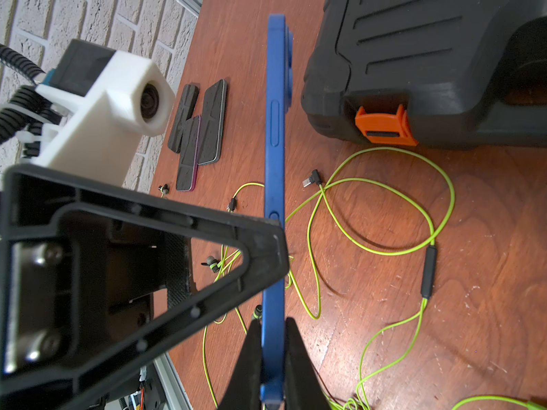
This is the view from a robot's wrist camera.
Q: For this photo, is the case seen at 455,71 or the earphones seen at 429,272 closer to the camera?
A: the case
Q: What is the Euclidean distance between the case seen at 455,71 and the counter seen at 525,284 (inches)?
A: about 5.0 in
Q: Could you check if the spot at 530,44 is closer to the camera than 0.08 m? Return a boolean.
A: false
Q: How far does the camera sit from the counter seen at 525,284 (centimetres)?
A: about 14.2 cm
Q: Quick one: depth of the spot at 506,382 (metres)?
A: about 0.142 m
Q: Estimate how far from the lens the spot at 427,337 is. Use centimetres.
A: about 17.1 cm
